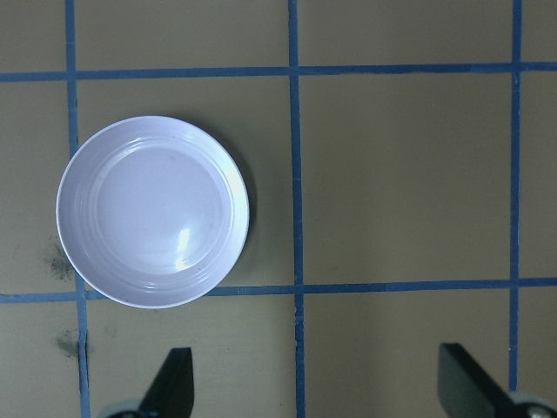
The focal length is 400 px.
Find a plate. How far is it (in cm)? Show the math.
Location: (153, 208)
Endpoints: (57, 212), (248, 212)
Apparent size = 248 − 57 = 191 px
Physical size ≈ 19.7 cm
Depth = focal length × physical size / apparent size = 400 × 19.7 / 191 = 41.3 cm
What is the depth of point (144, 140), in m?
0.43
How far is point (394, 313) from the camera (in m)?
0.45
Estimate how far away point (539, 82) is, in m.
0.44
